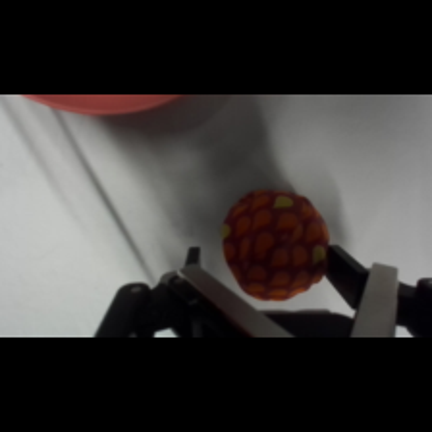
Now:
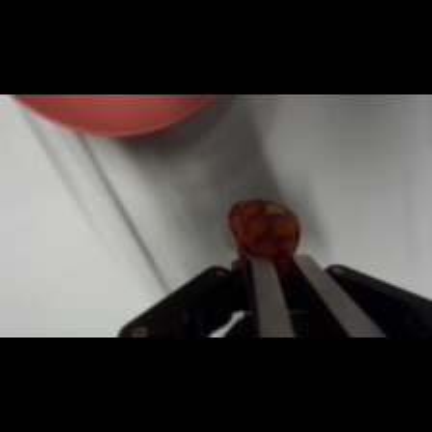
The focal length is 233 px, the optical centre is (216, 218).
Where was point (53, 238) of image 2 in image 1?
[30, 231]
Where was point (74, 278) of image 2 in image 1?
[55, 275]
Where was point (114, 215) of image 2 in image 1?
[98, 206]
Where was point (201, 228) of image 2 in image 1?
[195, 223]
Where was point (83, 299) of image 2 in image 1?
[66, 298]
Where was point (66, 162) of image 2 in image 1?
[42, 146]
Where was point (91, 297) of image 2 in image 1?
[74, 296]
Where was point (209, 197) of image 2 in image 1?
[204, 189]
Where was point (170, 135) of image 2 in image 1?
[161, 117]
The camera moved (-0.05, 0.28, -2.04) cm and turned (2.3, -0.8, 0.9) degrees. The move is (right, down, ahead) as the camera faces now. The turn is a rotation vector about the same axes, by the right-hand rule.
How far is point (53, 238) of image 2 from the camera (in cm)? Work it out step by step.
In image 1: (30, 231)
Lens distortion: small
Corrected for the turn = (30, 231) rotated by (-2.3, 0.8, -0.9) degrees = (35, 243)
Disparity in x = 35 - 53 = -18 px
Pixels from centre = 35 - 216 = -181 px
Depth = (focal length * move right - pixels from centre * move ahead) / disparity = (233 * (-0.05) - (-181) * (-2.04)) / (-18) = (-11.65 - 369.24) / (-18) = -380.89 / (-18) = 21.2 cm
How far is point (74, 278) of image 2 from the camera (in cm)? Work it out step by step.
In image 1: (55, 275)
Lens distortion: small
Corrected for the turn = (55, 275) rotated by (-2.3, 0.8, -0.9) degrees = (59, 287)
Disparity in x = 59 - 74 = -15 px
Pixels from centre = 59 - 216 = -157 px
Depth = (focal length * move right - pixels from centre * move ahead) / disparity = (233 * (-0.05) - (-157) * (-2.04)) / (-15) = (-11.65 - 320.28) / (-15) = -331.93 / (-15) = 22.1 cm
